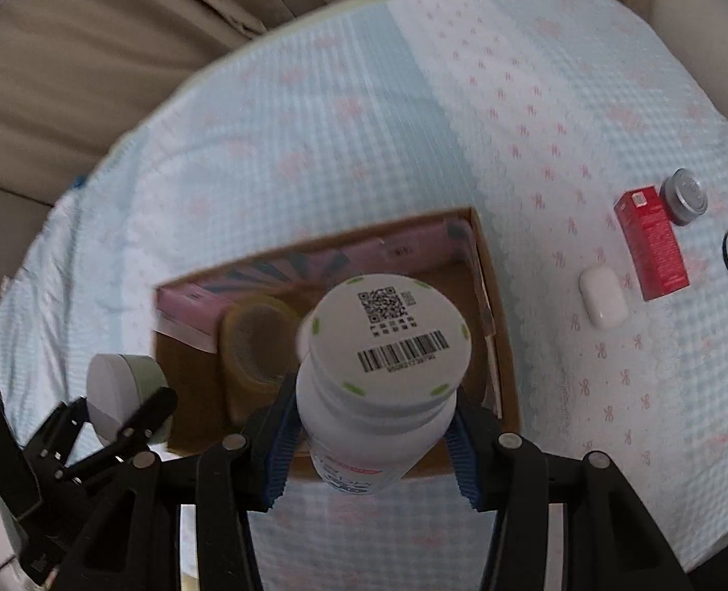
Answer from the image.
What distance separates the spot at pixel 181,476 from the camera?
6.1 cm
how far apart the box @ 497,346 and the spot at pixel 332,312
13.8 cm
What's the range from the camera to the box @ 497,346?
18.0 cm
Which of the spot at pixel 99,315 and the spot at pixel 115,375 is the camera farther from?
the spot at pixel 99,315
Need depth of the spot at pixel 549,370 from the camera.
23.3 cm
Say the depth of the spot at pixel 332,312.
7.8 cm
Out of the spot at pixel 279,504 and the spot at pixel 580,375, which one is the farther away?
the spot at pixel 279,504
